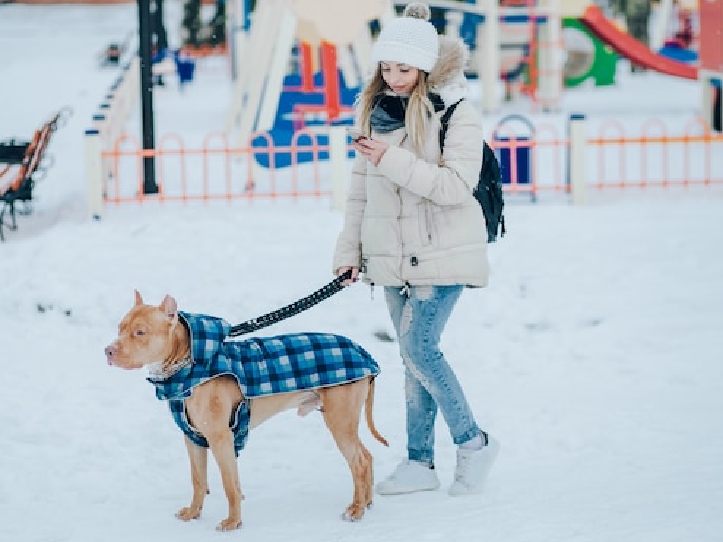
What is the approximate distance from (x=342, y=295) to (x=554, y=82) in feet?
60.7

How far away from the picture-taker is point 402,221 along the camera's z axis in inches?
317

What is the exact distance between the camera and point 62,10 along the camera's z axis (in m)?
54.6

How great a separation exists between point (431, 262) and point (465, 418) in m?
0.78

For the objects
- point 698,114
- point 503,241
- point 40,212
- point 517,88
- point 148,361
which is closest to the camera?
point 148,361

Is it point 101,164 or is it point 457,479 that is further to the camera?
point 101,164

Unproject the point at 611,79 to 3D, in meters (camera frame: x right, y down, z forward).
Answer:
(4.21, -3.22, 35.51)

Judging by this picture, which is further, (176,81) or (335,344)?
(176,81)

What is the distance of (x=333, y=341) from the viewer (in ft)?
26.7

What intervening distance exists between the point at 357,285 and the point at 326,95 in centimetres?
855

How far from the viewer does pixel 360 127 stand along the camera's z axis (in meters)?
8.15

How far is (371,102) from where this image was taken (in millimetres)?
8207

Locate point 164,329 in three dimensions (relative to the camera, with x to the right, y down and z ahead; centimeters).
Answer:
(-72, 21, 765)

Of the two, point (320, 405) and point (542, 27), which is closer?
point (320, 405)

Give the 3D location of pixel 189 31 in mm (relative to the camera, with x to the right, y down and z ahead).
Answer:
(-4259, -5920, 51914)

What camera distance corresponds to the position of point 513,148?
659 inches

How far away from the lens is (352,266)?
8.32 meters

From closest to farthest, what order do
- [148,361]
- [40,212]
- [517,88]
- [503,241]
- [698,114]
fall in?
[148,361], [503,241], [40,212], [698,114], [517,88]

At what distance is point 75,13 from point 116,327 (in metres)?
43.5

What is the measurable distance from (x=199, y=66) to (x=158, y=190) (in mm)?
29117

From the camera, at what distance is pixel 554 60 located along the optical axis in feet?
104

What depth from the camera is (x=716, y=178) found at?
1871 cm

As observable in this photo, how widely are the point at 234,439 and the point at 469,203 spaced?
1.27 m
